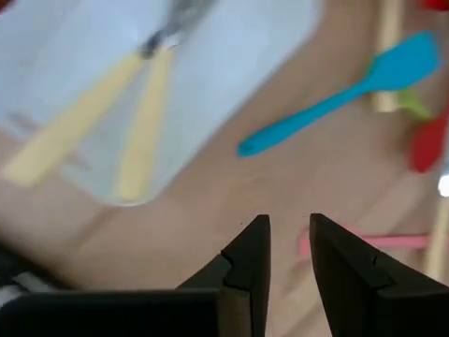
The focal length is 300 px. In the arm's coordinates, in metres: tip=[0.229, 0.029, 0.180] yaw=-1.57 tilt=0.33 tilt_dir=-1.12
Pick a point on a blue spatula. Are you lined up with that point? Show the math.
Blue spatula: at (410, 61)
Going straight down, the gripper lands at: (213, 153)
Gap right in the picture ≈ 0.176 m
Gap up in the picture ≈ 0.083 m
Picture right, in the arm's axes = (cos(yaw), sin(yaw)) = (cos(-1.57), sin(-1.57)) = (0.001, -1.000)
Picture up, in the arm's axes = (-sin(yaw), cos(yaw)) = (1.000, 0.001)
Move = gap right × picture right + gap up × picture up = 0.176 × (0.001, -1.000) + 0.083 × (1.000, 0.001) = (0.083, -0.176) m
Target = tip + move = (0.229, 0.029) + (0.083, -0.176) = (0.312, -0.147) m
Distance to move = √(0.083² + (-0.176)²) = 0.195 m
Lined up (within 0.02 m)? 0.195 ≥ 0.02, so no
